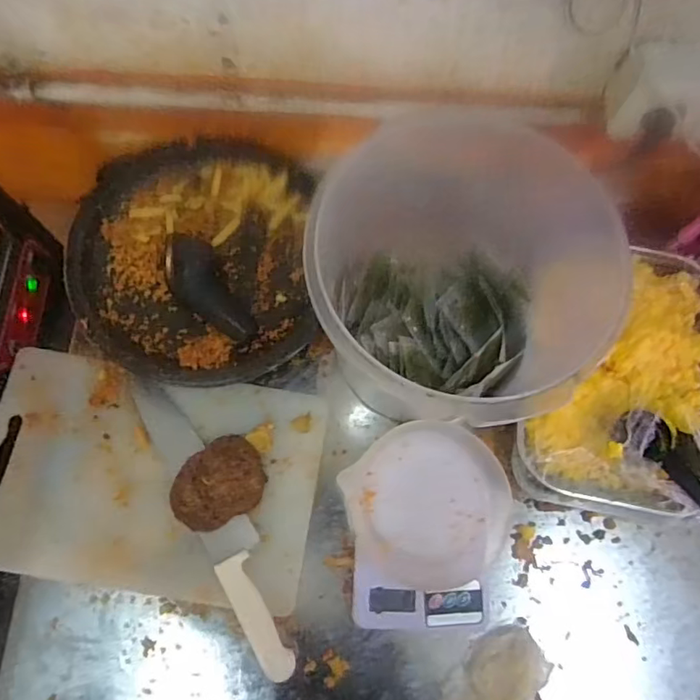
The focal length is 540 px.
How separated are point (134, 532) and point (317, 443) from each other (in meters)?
0.214

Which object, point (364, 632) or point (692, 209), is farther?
point (692, 209)

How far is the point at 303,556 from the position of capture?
570 millimetres

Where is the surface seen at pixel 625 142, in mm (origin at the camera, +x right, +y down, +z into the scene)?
(277, -209, 542)

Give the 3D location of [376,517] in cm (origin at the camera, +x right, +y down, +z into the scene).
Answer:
(2.7, 17.2, 55.4)

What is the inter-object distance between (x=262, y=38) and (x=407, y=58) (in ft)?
0.461

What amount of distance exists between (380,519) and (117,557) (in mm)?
277

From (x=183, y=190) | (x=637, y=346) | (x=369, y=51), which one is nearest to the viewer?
(x=369, y=51)

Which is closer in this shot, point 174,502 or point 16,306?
point 174,502

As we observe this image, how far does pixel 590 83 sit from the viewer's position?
0.557 m

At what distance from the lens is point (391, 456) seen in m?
0.559

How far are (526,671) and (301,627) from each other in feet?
0.773

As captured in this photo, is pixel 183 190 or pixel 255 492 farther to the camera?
pixel 183 190

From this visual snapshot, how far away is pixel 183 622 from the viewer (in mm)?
552

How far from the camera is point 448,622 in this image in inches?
21.64

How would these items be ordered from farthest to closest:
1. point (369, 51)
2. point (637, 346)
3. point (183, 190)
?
point (183, 190) → point (637, 346) → point (369, 51)

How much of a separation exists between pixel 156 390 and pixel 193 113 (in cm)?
31.0

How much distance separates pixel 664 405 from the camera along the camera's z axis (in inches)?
23.34

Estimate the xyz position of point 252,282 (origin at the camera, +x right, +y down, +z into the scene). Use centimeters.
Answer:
(-11.2, -7.7, 61.9)

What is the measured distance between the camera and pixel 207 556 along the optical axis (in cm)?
56.1

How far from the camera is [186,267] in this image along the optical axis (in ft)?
1.914

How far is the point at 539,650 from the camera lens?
0.563 metres

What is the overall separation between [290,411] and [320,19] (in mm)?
389
